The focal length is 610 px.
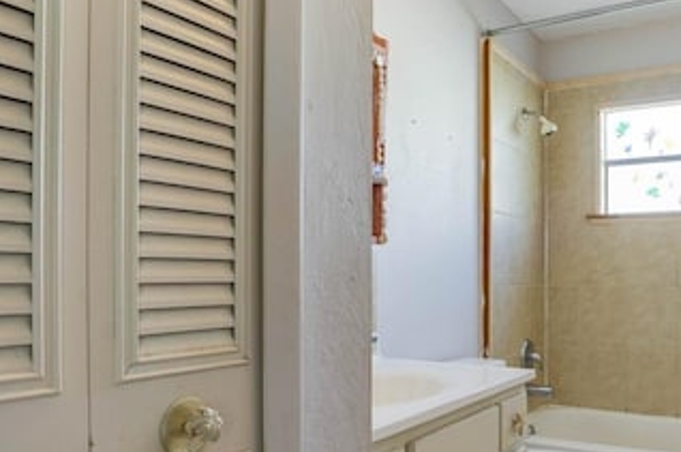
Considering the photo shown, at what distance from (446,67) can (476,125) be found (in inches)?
14.0

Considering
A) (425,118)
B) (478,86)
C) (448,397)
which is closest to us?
(448,397)

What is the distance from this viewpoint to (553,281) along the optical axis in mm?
3433

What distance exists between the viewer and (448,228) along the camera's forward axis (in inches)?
102

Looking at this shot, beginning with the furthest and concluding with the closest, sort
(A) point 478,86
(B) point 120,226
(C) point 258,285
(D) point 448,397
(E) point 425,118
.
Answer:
(A) point 478,86, (E) point 425,118, (D) point 448,397, (C) point 258,285, (B) point 120,226

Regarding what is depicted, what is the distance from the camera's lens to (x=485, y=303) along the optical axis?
279cm

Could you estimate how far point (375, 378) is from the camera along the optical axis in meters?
1.66

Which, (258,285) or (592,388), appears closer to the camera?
(258,285)

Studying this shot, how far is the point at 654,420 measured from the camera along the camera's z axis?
3.01m

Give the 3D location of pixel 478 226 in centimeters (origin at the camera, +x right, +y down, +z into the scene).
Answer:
(66, 1, 282)

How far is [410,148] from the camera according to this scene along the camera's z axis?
2358mm

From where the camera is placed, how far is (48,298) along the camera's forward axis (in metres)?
0.69

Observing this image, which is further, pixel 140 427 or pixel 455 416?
pixel 455 416

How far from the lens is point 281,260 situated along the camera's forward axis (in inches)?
35.4

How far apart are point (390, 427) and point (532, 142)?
2.59 meters

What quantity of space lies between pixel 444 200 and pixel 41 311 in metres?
2.04

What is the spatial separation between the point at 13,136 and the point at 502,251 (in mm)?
2579

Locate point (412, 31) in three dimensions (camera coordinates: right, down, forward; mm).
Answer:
(296, -745, 2423)

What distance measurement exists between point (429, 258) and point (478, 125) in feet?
2.65

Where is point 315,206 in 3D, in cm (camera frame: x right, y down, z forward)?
(-3, -3, 92)

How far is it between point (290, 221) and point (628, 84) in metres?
3.01

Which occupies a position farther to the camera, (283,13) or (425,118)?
(425,118)

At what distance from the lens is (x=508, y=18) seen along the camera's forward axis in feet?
10.5
